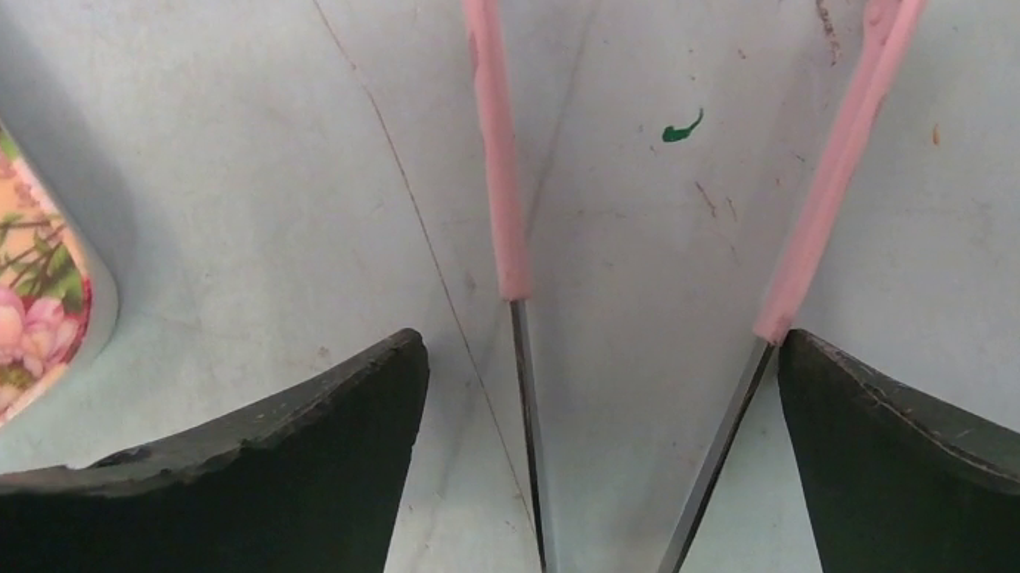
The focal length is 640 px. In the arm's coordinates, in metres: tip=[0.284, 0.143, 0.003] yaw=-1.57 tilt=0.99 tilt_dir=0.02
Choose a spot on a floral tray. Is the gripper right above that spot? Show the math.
Floral tray: at (43, 290)
Going straight down, the gripper lands at: (600, 348)
Gap right in the image ≈ -0.135 m
Gap up in the image ≈ 0.016 m
Image right, in the arm's axes = (cos(yaw), sin(yaw)) = (cos(-1.57), sin(-1.57)) = (0.001, -1.000)
Image up, in the arm's axes = (-sin(yaw), cos(yaw)) = (1.000, 0.001)
Move = gap right × image right + gap up × image up = -0.135 × (0.001, -1.000) + 0.016 × (1.000, 0.001) = (0.016, 0.135) m
Target = tip + move = (0.284, 0.143) + (0.016, 0.135) = (0.300, 0.278) m
Length of the move = √(0.016² + 0.135²) = 0.136 m
Lined up (within 0.02 m)? 0.136 ≥ 0.02, so no
